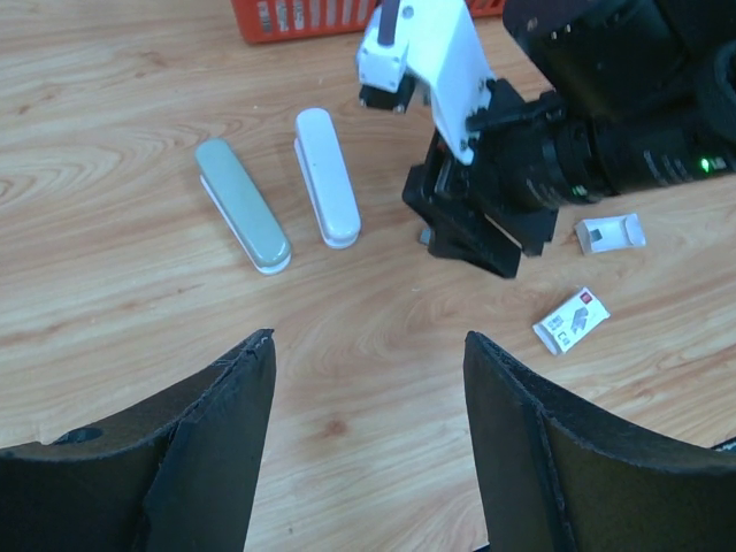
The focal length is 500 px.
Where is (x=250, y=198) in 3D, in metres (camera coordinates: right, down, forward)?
(-0.086, -0.057, 0.366)

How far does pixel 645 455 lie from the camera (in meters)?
0.064

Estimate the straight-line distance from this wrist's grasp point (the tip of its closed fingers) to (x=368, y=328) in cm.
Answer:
24.7

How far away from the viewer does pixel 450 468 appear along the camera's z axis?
14.66 inches

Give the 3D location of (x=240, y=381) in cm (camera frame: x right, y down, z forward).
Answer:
(-2.7, 2.2, 10.5)

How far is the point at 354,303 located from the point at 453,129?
0.191 metres

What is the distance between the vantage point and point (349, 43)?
0.469m

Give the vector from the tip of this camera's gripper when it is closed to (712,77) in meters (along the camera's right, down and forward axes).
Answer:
(0.113, -0.084, 0.011)

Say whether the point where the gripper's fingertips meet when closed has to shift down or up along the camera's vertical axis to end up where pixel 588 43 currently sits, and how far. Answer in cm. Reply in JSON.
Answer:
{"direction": "up", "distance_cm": 9.5}

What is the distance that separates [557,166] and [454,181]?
49 mm

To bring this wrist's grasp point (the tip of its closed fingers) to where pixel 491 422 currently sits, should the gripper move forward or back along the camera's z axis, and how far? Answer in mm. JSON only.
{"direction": "back", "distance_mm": 37}

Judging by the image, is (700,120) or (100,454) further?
(700,120)

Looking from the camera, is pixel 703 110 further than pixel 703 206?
No

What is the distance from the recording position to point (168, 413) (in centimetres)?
8.4

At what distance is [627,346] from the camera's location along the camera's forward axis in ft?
1.372

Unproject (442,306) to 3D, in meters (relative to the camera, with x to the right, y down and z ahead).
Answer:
(0.061, 0.025, 0.408)

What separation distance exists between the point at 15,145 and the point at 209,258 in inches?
7.20

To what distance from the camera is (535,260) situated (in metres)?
0.431

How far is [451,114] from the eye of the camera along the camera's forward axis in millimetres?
237

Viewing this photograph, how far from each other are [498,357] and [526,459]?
0.033 m

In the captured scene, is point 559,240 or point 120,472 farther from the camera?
point 559,240

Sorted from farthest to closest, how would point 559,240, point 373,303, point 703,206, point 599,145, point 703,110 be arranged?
point 703,206 > point 559,240 > point 373,303 > point 599,145 > point 703,110

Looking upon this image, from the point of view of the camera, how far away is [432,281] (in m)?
0.413

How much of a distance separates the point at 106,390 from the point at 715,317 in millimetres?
509

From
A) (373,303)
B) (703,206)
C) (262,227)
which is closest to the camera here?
(262,227)

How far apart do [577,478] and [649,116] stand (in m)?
0.171

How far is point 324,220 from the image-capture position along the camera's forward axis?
0.377m
